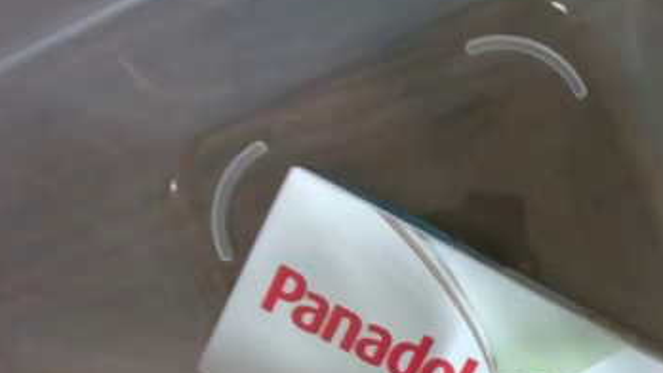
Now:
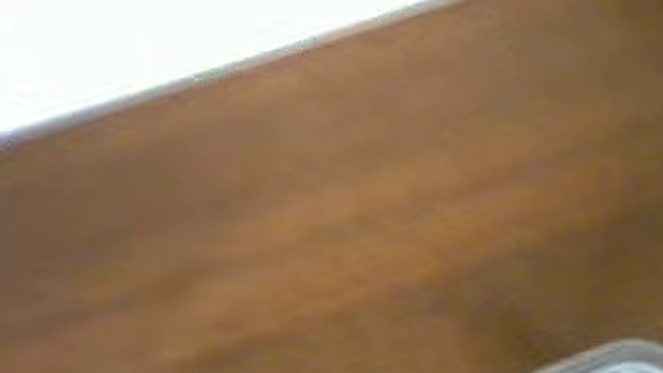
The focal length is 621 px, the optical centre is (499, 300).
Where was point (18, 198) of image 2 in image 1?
out of view
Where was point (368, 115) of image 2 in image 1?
out of view
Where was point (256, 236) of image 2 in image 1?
out of view
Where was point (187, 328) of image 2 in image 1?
out of view
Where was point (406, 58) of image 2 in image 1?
out of view
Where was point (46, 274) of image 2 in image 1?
out of view
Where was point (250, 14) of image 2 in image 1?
out of view
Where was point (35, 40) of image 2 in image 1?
out of view
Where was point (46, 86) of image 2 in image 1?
out of view
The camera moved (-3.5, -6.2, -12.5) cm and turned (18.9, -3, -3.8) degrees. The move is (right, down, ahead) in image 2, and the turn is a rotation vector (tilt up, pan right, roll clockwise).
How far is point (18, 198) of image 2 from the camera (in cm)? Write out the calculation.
Same point in image 1: out of view, so can't triangulate
Depth by eye ≈ 32.1 cm
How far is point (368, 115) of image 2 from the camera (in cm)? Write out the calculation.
Same point in image 1: out of view, so can't triangulate
Depth by eye ≈ 32.2 cm
